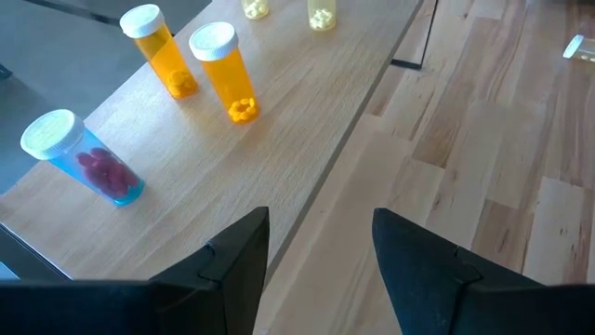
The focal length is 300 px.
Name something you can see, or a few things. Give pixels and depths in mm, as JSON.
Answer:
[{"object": "blue bottle", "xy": [83, 159], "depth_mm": 151}]

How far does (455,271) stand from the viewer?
63 millimetres

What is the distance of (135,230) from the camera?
178 mm

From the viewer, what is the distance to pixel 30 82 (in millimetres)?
2060

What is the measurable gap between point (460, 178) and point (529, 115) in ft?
0.402

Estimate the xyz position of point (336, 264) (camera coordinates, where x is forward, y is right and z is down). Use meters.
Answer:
(0.292, 0.036, 0.092)

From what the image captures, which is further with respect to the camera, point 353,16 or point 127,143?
point 353,16

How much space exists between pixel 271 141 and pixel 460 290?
6.00 inches

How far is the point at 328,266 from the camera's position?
29.2 cm

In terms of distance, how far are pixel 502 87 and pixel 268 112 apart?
32.7 centimetres

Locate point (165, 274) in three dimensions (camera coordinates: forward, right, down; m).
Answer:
(0.061, -0.027, 0.021)

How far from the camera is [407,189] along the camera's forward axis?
1.056 ft

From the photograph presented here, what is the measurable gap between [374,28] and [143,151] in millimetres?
201

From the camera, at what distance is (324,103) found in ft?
0.685

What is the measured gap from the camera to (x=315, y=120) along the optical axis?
0.662 ft

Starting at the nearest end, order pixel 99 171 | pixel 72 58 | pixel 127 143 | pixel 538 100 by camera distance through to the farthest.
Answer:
1. pixel 99 171
2. pixel 127 143
3. pixel 538 100
4. pixel 72 58

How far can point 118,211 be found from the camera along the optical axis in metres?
0.187

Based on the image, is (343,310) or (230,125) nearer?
(230,125)
